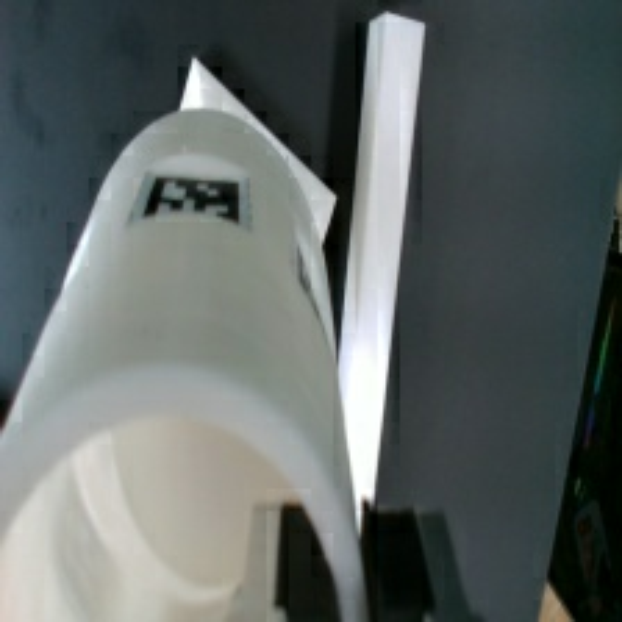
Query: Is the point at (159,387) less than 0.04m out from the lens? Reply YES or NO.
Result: NO
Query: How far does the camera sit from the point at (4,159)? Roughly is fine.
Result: 0.22m
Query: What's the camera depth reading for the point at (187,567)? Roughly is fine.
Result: 0.14m
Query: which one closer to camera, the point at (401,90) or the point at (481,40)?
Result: The point at (401,90)
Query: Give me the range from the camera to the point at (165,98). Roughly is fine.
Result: 0.23m
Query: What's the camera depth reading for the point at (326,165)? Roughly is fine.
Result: 0.25m
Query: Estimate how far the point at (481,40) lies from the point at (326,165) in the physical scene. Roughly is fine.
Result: 0.10m
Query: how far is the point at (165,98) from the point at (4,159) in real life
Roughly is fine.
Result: 0.08m
